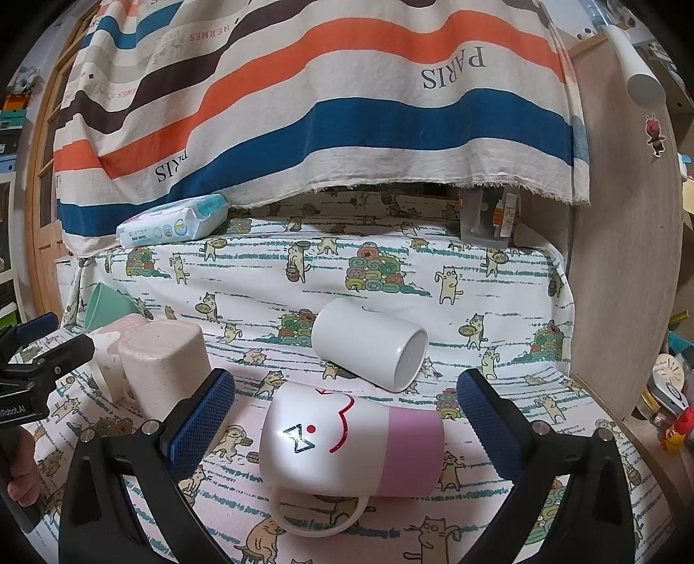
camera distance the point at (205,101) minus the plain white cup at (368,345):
6.2 cm
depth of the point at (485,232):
31.2 cm
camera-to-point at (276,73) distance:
28.4 cm
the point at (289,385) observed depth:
16.5 cm
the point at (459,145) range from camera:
28.1 cm
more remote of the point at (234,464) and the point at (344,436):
The point at (234,464)
